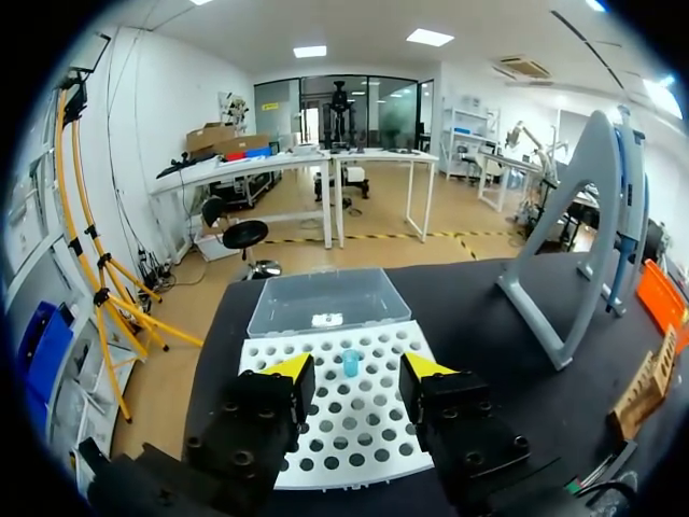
Question: Point (496, 184) is less than 6000 mm from camera, true? Write 1 for yes and 0 for no.
Answer: 1

Question: i need the depth for point (510, 273)
Use millimeters. Tell me briefly.
Answer: Looks like 270 mm.

Question: In the actual world, point (284, 95) is how far from the perforated tip box at pixel (334, 431)? Use millimeters. Tell me briefly.
Answer: Straight line: 6014 mm.

Question: distance from point (376, 139) to point (222, 270)? Use millimeters. Tell me briefly.
Answer: Looks like 4899 mm.

Question: How far does the perforated tip box at pixel (334, 431) lie from the point of view of this shot? Use millimeters. Tell me briefly.
Answer: Close to 100 mm.

Question: How far from the camera would you say point (376, 139) is? Use millimeters. Tell me briefly.
Answer: About 4959 mm.

Question: Find the depth of point (233, 373). Use millimeters. Tell me briefly.
Answer: I'd estimate 187 mm.

